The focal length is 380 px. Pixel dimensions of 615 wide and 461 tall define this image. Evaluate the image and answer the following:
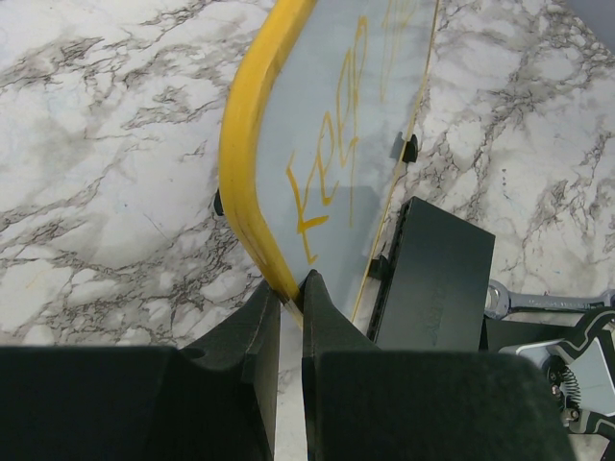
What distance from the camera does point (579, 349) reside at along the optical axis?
13.14 inches

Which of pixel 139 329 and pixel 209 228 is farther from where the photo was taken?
pixel 209 228

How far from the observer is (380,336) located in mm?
319

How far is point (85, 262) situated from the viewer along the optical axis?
294 mm

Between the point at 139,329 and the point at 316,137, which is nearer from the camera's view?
the point at 316,137

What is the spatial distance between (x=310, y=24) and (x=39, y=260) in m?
0.29

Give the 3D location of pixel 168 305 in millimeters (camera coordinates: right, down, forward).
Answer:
(-114, 57, 301)

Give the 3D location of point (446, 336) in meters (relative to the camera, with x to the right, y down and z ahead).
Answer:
(0.121, 0.091, 0.336)

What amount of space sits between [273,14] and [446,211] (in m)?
0.37

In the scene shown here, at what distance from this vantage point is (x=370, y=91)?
0.17m

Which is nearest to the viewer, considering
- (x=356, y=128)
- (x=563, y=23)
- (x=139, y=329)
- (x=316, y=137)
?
(x=316, y=137)

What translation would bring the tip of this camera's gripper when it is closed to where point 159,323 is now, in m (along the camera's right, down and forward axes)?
(-0.113, 0.051, 0.147)

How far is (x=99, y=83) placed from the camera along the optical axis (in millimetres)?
343

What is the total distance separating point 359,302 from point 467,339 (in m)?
0.10

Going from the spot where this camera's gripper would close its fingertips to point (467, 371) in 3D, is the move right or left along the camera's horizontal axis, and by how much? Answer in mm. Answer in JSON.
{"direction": "right", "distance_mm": 21}

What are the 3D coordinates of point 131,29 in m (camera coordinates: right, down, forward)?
(-0.178, -0.205, 0.369)

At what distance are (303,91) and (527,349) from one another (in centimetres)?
33.3

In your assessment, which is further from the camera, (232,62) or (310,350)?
(232,62)

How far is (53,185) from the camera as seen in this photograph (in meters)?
0.30

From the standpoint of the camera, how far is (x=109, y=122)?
334 millimetres

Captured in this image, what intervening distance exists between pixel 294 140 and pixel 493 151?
435 millimetres

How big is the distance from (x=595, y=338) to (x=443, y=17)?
439 mm

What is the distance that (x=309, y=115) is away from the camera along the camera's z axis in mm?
106

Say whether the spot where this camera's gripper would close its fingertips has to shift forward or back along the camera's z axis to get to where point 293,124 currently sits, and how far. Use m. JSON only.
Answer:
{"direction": "back", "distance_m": 0.052}

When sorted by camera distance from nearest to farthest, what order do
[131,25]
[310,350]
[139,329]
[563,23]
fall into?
[310,350]
[139,329]
[131,25]
[563,23]

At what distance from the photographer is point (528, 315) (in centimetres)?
39.9

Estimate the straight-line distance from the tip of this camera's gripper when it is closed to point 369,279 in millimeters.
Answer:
212
